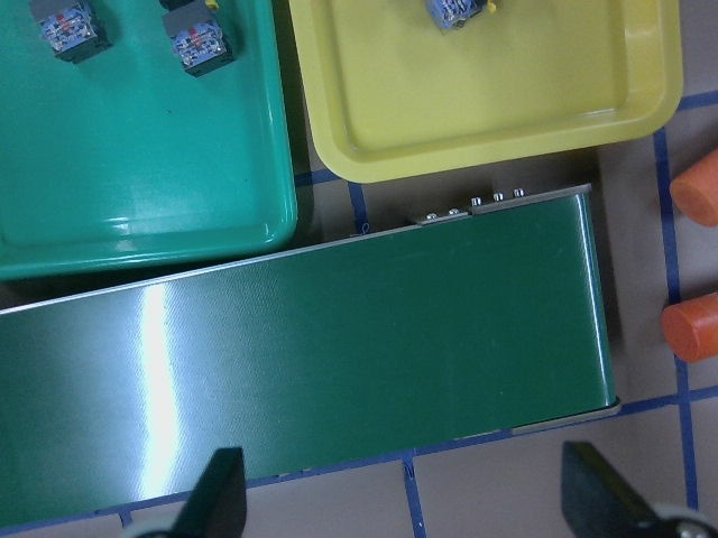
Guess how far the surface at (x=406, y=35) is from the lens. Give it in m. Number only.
0.381
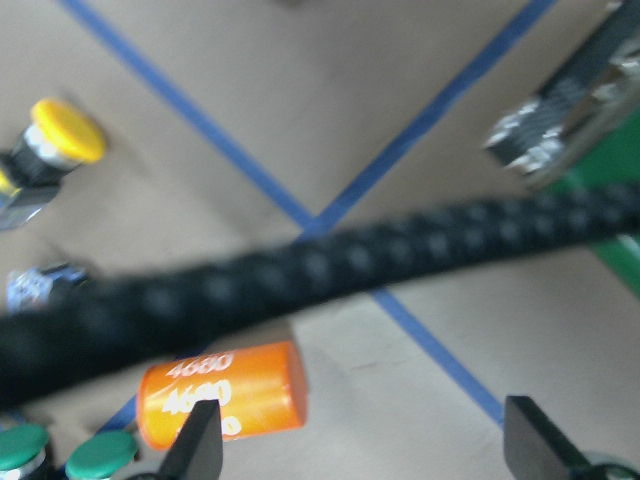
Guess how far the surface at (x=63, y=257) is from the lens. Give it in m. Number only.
0.274
